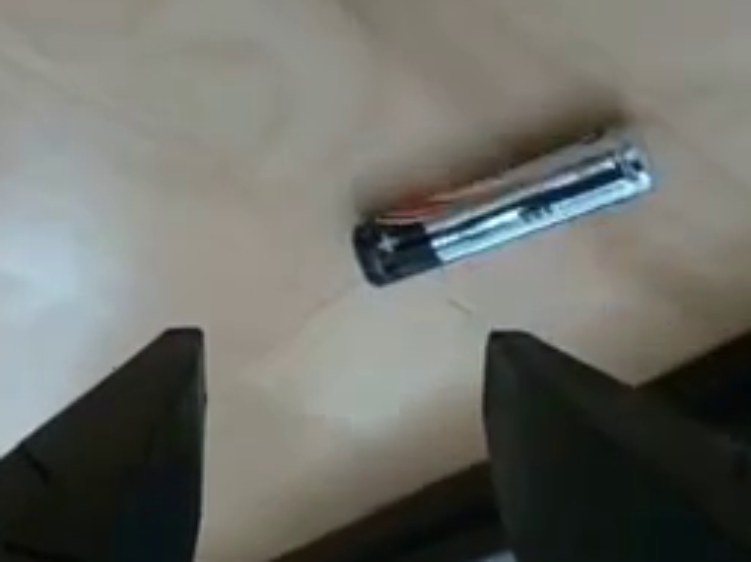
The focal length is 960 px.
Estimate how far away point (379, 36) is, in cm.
11.8
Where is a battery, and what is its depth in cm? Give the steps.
Position in the image: (456, 223)
Endpoints: (357, 257), (644, 156)
Size in pixels = sqrt((644 - 357)^2 + (257 - 156)^2) = 304 px
Real size ≈ 4.2 cm
Depth = focal length * real size / size in pixels = 960 * 4.2 / 304 = 13.3 cm
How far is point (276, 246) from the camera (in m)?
0.149
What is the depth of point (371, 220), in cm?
14.2
